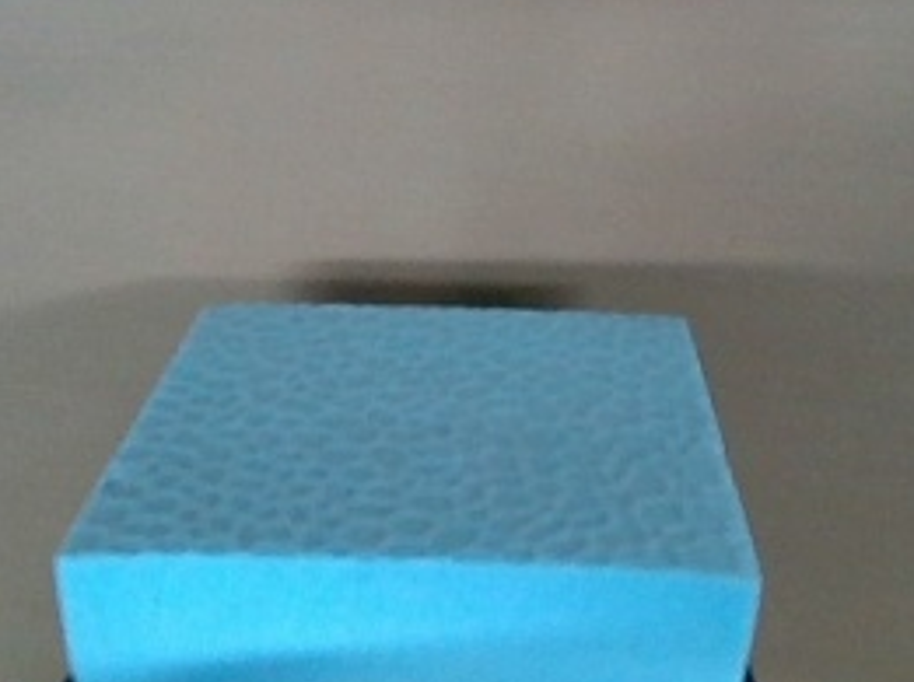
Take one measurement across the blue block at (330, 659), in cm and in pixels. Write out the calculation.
Actual size ≈ 5.9 cm
Edges: (71, 659), (747, 659)
Size in the image = 747 - 71 = 676 px
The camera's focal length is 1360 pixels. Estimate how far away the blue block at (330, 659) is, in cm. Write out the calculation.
Depth = focal length * actual size / size in the image = 1360 * 5.9 / 676 = 11.9 cm
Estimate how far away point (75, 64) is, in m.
0.170
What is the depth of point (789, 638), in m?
0.191
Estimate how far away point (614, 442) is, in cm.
13.7
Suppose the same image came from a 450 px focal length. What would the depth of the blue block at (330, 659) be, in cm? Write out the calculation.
Depth = focal length * actual size / size in the image = 450 * 5.9 / 676 = 3.9 cm
